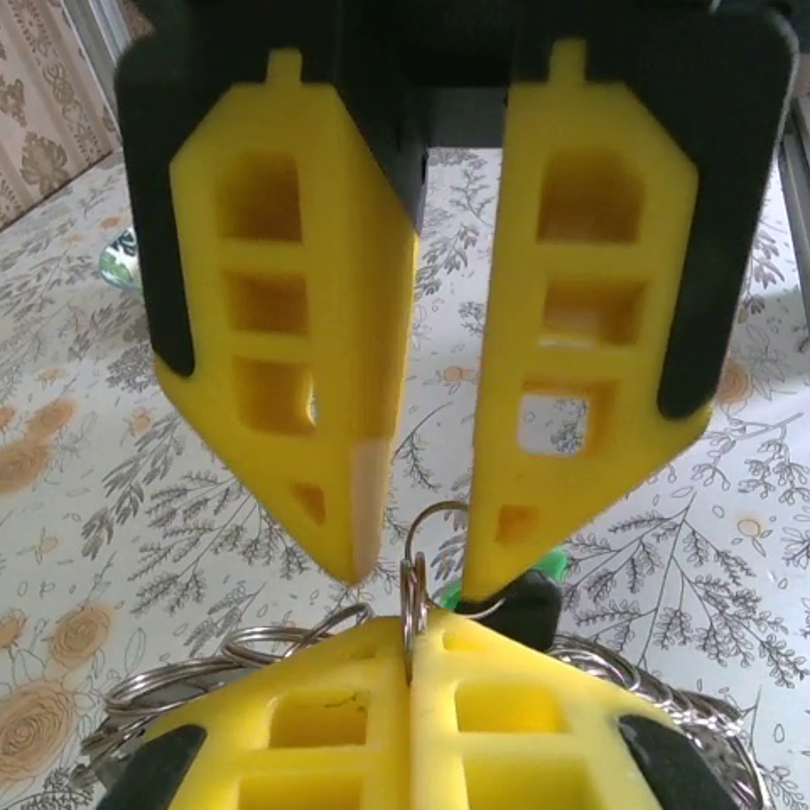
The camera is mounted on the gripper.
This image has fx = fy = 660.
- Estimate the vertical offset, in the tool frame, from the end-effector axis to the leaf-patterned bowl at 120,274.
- Down 4.4 cm
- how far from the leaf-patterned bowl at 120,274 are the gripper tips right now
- Approx. 42.7 cm
